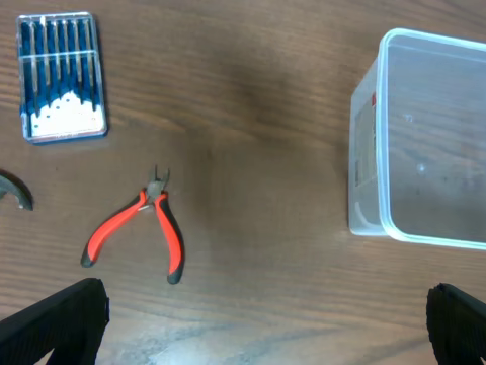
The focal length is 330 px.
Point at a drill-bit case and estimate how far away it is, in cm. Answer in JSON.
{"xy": [60, 71], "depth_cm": 32.2}
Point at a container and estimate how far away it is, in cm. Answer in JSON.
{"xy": [470, 123], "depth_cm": 38.8}
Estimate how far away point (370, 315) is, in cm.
32.1
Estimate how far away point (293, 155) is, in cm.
34.7
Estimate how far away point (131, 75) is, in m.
0.340
